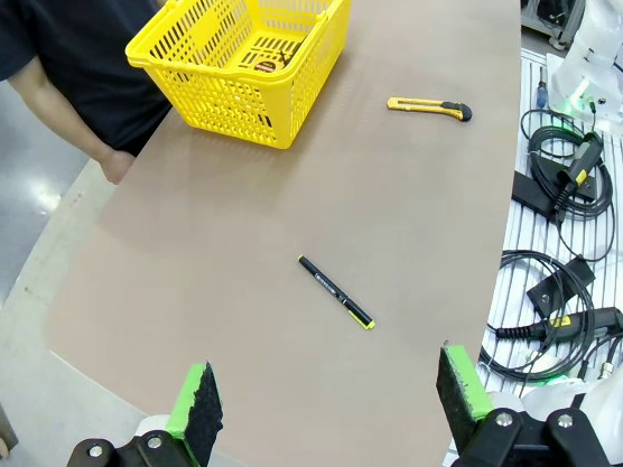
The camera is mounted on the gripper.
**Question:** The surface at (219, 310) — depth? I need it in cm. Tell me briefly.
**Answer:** 51.8 centimetres from the camera.

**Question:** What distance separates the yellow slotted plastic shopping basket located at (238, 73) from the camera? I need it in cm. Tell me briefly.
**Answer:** Approximately 44.5 centimetres.

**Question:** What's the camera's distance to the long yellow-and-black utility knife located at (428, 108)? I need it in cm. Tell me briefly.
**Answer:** It's roughly 64.0 centimetres from the lens.

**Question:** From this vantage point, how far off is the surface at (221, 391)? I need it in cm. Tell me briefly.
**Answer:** It's about 47.1 centimetres away.

